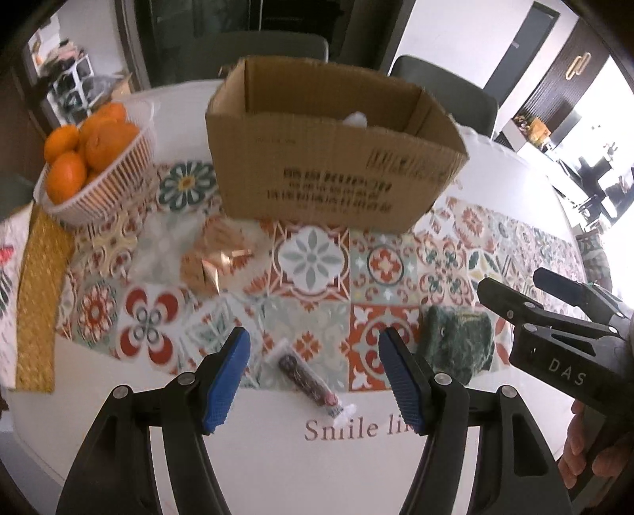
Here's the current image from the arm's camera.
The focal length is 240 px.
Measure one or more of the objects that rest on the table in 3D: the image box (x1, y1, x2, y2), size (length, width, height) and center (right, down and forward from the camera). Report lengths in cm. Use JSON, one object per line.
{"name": "brown cardboard box", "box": [206, 57, 468, 233], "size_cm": [24.0, 16.2, 15.3], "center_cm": [1.9, -13.5, 26.1]}
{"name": "wrapped dark snack bar", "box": [267, 340, 356, 427], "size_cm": [10.9, 2.8, 1.7], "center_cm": [-0.5, 12.7, 21.9]}
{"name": "orange plastic package", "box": [180, 218, 258, 297], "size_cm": [9.3, 6.4, 3.6], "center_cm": [-10.6, -0.4, 24.8]}

